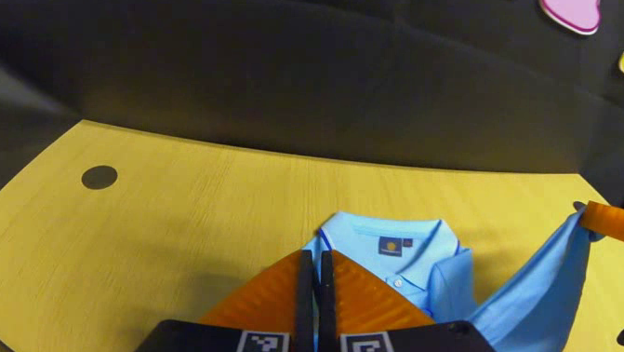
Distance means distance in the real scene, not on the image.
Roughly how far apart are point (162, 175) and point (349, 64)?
0.293 m

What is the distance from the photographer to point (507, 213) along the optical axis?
39.5 cm

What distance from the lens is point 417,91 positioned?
33.7 centimetres

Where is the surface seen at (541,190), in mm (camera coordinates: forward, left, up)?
(449, -435, -58)

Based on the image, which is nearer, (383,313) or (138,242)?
(383,313)

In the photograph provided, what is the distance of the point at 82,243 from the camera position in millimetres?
252

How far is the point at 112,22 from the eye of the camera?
241mm

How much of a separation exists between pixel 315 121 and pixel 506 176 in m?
0.382

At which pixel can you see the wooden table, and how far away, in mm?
(144, 245), 279 mm

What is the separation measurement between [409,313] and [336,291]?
3.1 cm

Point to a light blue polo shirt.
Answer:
[525,311]

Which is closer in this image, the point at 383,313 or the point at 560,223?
the point at 383,313

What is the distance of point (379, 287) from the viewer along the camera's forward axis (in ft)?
0.369

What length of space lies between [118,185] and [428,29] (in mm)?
434

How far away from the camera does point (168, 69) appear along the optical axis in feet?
0.999

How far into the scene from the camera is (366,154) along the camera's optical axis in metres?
0.443

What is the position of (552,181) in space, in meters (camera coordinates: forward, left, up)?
(0.474, -0.496, -0.043)

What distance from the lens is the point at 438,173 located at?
0.468 metres

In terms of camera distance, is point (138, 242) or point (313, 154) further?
point (313, 154)
